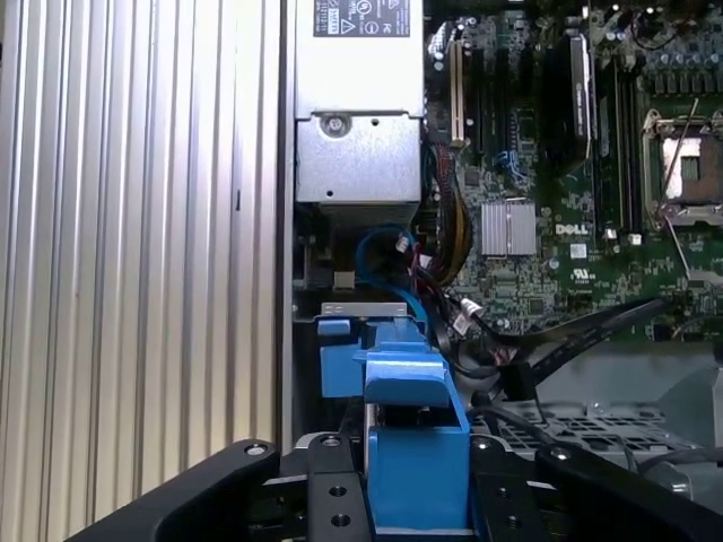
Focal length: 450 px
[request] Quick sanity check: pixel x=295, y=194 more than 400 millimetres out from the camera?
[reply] No.
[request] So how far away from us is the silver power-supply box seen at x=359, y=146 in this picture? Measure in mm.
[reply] Looks like 224 millimetres.
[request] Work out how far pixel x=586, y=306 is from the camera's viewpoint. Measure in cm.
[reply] I'd say 36.3 centimetres.
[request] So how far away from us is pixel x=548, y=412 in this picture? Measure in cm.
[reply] Looks like 36.6 centimetres.
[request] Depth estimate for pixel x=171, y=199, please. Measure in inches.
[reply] Roughly 15.4 inches.
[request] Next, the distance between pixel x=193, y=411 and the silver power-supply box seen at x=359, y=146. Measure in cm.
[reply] That's roughly 27.7 centimetres.
